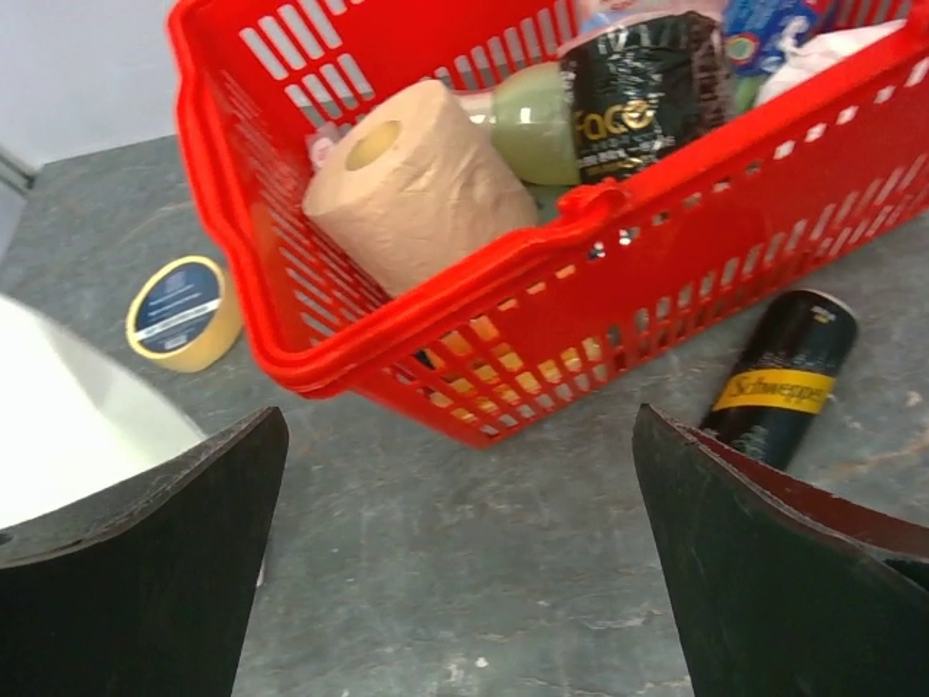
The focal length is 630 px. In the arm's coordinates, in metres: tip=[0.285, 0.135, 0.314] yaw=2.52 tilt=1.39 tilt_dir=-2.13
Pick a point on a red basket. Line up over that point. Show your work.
Red basket: pixel (666, 247)
Going straight down, the gripper lands at: (611, 585)
Gap right in the picture ≈ 0.063 m
Gap up in the picture ≈ 0.134 m
Picture right, in the arm's axes = (cos(yaw), sin(yaw)) = (cos(2.52), sin(2.52)) = (-0.813, 0.582)
Picture up, in the arm's axes = (-sin(yaw), cos(yaw)) = (-0.582, -0.813)
Move = gap right * picture right + gap up * picture up = 0.063 * (-0.813, 0.582) + 0.134 * (-0.582, -0.813) = (-0.129, -0.072) m
New position = tip + move = (0.285, 0.135) + (-0.129, -0.072) = (0.156, 0.063) m
Distance to move = sqrt((-0.129)^2 + (-0.072)^2) = 0.148 m
Lined up before the move (within 0.02 m)? 0.148 >= 0.02, so no
